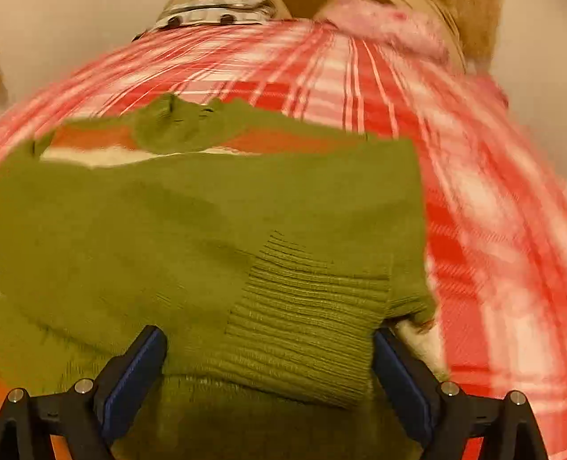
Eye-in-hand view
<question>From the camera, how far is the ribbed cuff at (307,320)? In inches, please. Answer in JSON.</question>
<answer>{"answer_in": 4.1}</answer>
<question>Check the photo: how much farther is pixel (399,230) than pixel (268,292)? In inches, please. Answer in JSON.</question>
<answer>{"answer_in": 1.1}</answer>
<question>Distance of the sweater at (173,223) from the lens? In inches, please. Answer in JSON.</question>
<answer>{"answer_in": 5.4}</answer>
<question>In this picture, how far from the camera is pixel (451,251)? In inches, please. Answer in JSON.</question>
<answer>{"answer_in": 6.6}</answer>
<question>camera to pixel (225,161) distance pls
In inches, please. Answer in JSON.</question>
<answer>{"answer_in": 7.3}</answer>
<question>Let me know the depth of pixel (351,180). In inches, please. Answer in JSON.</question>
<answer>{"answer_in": 6.8}</answer>
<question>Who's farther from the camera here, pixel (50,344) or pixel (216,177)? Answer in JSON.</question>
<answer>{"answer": "pixel (216,177)"}</answer>
